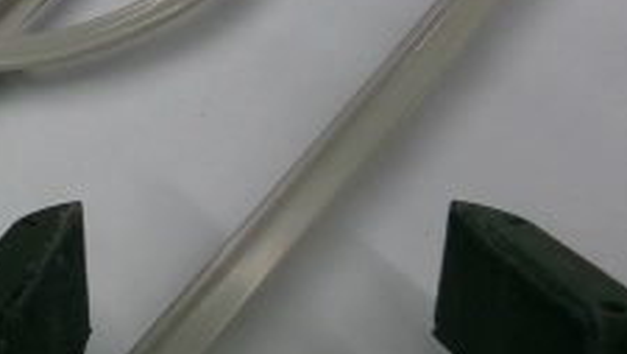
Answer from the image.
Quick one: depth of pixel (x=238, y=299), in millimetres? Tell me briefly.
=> Looking through the camera, pixel (x=238, y=299) is about 111 millimetres away.
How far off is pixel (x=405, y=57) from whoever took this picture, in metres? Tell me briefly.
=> Measured from the camera, pixel (x=405, y=57) is 0.138 metres away.
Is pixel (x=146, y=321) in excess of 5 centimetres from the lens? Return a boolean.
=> true
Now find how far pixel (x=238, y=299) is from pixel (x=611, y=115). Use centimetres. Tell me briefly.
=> A string stretched from pixel (x=611, y=115) to pixel (x=238, y=299) would measure 9.3 centimetres.
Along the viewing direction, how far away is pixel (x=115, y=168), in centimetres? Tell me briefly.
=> The distance from the camera to pixel (x=115, y=168) is 13.2 centimetres.
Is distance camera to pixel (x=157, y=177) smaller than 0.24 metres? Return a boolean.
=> true
